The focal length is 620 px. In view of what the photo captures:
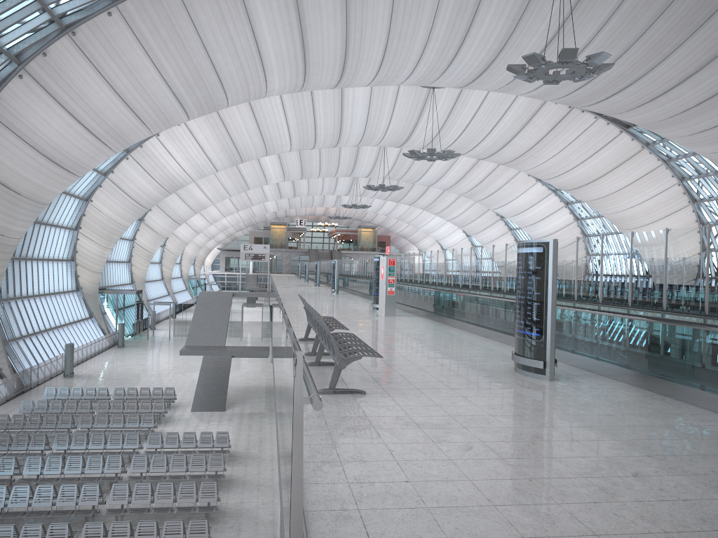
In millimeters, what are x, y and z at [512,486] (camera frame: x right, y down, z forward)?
(1017, 1445, 4126)

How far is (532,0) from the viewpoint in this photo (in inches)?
1070

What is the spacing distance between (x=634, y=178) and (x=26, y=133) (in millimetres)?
42933

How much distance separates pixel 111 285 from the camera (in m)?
56.3

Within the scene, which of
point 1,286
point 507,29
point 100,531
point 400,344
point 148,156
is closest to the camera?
point 400,344

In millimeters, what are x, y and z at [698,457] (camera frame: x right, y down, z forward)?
(2672, 1489, 4901)

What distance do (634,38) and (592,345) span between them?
82.0ft

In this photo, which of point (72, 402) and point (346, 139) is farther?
point (346, 139)

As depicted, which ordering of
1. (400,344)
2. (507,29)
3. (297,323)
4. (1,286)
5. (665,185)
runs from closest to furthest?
(400,344)
(297,323)
(507,29)
(1,286)
(665,185)

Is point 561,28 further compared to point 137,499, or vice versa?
point 561,28

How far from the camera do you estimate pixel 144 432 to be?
22.0 meters

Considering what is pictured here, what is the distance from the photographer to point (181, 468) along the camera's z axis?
1837cm

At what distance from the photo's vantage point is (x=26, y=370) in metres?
30.5

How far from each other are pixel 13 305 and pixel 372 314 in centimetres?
2467

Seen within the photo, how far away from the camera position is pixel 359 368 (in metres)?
8.87

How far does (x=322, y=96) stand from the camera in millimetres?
43406

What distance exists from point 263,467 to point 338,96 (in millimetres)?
30246

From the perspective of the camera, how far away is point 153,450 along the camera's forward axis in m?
21.2

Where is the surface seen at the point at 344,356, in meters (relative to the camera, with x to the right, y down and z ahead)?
(-0.17, 1.02, 7.24)

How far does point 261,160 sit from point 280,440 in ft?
198

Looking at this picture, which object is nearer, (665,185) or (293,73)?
(293,73)

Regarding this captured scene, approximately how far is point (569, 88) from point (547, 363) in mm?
29532

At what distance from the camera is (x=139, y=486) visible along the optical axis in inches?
611
